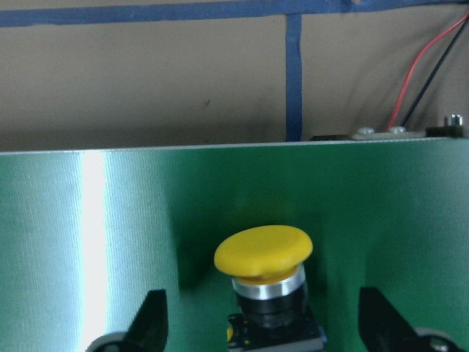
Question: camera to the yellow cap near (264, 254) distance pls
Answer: ~13.3 cm

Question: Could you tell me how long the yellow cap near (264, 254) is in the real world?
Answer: ~4.0 cm

